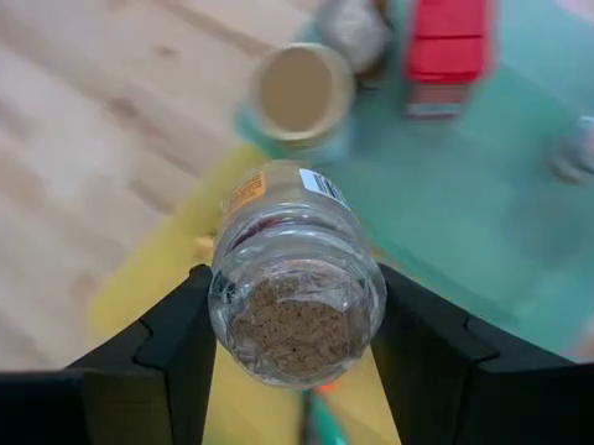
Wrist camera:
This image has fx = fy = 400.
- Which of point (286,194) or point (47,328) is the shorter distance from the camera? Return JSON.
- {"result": "point (286,194)"}
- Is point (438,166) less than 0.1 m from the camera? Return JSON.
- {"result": false}
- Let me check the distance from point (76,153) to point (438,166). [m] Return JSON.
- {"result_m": 0.335}
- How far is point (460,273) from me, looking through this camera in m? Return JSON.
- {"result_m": 0.316}
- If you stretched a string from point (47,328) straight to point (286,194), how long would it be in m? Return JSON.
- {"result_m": 0.378}
